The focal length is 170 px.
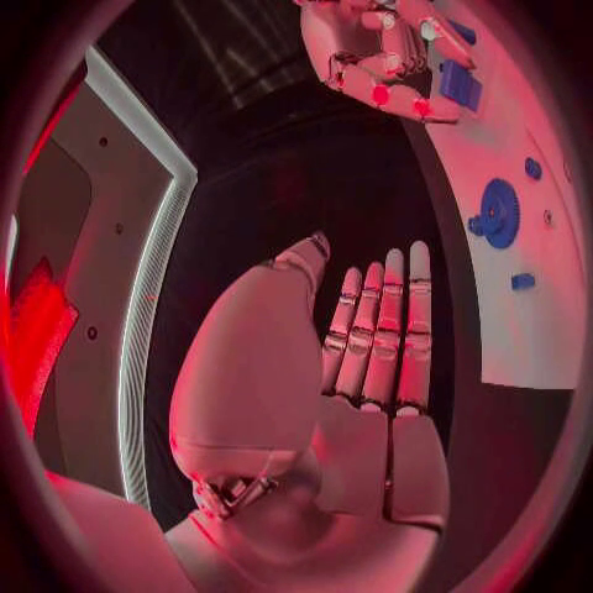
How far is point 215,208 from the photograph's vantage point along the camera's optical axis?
1027 millimetres

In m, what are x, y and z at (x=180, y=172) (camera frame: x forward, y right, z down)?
(1.165, -1.090, -0.923)

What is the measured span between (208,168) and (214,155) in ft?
0.449

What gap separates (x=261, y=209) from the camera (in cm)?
86.4

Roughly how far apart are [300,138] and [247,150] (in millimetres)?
483

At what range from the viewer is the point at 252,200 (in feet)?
2.995

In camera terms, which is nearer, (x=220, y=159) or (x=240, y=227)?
(x=240, y=227)

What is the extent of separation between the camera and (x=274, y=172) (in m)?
0.932

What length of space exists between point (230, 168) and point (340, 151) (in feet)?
2.857

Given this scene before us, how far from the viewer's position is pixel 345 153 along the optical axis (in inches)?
31.47

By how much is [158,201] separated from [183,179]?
318 millimetres

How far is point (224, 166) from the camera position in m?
1.201

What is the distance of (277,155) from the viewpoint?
990 millimetres

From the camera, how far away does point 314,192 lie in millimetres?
780

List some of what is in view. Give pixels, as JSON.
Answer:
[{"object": "small blue block", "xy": [460, 87]}]

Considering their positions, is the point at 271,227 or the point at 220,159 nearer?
the point at 271,227

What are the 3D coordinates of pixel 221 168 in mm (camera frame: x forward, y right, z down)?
(1203, -665, -886)
